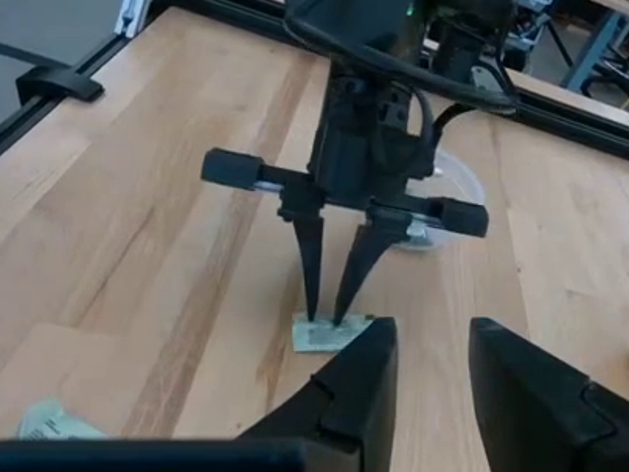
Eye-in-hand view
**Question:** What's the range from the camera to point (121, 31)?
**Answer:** 56.5 cm

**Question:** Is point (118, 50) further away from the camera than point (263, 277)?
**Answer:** yes

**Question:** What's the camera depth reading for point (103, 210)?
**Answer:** 37.8 cm

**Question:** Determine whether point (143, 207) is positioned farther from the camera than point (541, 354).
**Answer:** yes

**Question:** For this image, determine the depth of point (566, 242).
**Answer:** 48.5 cm

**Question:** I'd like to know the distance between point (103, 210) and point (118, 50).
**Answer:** 23.9 cm

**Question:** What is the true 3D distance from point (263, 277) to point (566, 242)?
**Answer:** 31.8 cm

